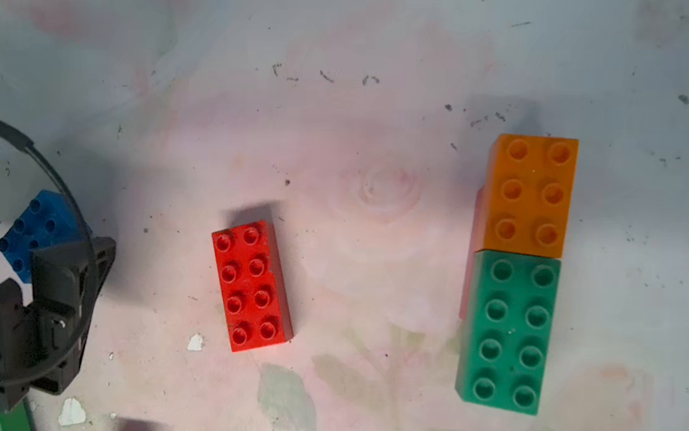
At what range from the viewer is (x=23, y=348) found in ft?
0.54

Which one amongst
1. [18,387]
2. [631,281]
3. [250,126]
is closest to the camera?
[18,387]

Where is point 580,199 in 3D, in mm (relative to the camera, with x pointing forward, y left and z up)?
(233, -117, 5)

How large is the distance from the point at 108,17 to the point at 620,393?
0.36 metres

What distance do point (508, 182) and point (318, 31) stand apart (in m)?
0.14

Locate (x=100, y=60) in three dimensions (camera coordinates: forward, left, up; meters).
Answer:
(0.275, 0.164, 0.095)

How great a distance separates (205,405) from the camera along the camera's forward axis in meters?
0.24

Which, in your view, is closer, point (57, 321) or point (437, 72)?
point (57, 321)

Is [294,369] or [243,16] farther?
[243,16]

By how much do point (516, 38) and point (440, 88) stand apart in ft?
0.14

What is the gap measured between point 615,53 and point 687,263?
10.3cm

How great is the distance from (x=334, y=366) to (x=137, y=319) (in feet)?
0.42

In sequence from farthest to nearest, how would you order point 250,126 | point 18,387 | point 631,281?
point 250,126 → point 631,281 → point 18,387

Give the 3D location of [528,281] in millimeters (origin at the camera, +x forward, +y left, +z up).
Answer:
(191, -78, -28)

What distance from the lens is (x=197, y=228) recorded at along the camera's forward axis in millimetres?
252

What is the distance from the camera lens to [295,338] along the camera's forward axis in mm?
237

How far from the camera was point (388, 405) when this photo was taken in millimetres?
227

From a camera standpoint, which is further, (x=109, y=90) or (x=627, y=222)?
(x=109, y=90)

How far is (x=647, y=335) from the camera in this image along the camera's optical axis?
220 millimetres

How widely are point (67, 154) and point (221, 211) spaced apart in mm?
119

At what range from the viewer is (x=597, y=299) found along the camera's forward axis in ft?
0.74

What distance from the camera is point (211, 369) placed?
23.9cm

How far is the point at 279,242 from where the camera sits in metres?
0.25
